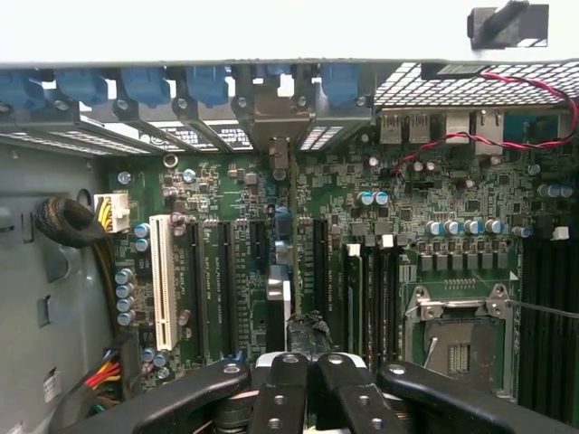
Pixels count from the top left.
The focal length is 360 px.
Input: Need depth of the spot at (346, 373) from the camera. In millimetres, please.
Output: 102 millimetres
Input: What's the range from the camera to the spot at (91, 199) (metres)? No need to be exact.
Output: 0.22 metres
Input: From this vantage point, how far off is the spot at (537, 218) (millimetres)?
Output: 239 millimetres
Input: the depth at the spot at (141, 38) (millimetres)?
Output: 80 millimetres
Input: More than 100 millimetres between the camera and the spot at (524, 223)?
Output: yes
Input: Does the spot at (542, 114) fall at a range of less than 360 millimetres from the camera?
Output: yes
